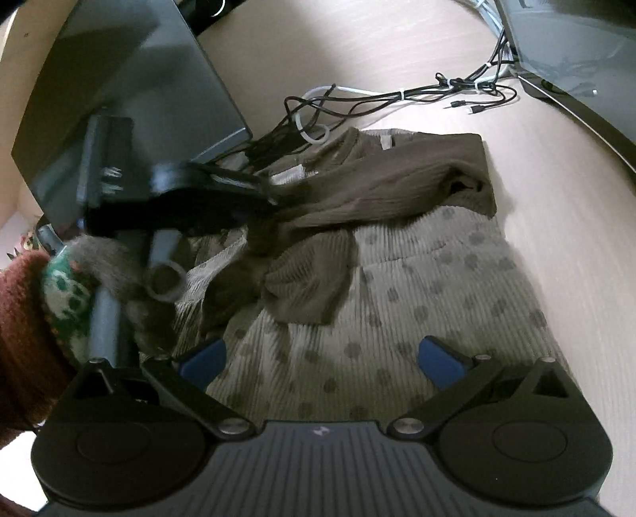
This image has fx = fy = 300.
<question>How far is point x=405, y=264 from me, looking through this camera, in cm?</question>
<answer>18.5</answer>
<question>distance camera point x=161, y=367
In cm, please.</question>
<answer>7.9</answer>
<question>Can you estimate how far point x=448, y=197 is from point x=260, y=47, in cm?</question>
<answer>45.2</answer>
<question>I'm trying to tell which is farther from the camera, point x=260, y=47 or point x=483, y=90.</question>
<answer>point x=260, y=47</answer>
